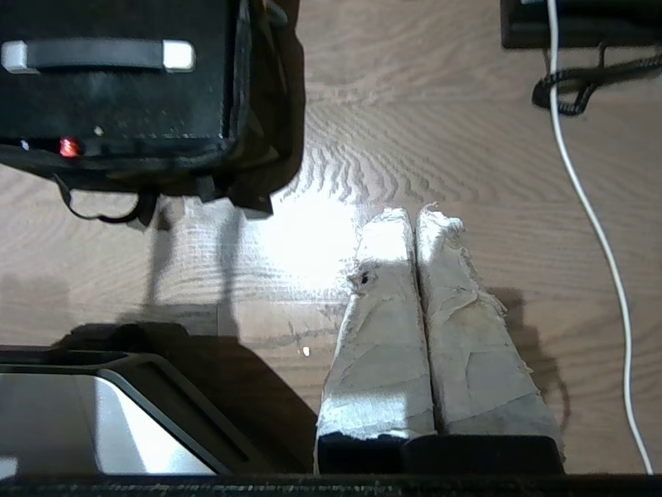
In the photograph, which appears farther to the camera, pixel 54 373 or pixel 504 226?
pixel 504 226

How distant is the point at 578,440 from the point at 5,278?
0.810 m

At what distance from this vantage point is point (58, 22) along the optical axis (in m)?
0.479

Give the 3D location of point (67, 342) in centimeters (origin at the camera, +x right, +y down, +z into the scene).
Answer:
(-35.6, 12.7, 63.6)

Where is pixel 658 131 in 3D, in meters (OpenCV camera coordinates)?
(0.435, -0.156, 0.548)

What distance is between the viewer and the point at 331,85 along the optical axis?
606mm

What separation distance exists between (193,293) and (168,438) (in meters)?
0.275

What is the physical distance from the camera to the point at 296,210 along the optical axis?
0.606 metres

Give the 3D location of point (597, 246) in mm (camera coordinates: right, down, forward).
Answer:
(352, -2, 555)

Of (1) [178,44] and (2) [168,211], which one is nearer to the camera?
(1) [178,44]

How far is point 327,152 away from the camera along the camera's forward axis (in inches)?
23.80

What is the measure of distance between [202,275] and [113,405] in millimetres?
264

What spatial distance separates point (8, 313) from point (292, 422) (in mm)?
418

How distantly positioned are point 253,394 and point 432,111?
44.9cm

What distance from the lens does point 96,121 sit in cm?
48.0

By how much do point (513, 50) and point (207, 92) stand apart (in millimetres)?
400

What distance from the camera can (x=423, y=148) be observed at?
0.588m

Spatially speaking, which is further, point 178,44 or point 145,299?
point 145,299

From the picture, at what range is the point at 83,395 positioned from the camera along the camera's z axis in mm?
372

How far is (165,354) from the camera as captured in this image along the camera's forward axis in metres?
0.622

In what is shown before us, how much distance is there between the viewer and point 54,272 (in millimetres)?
644
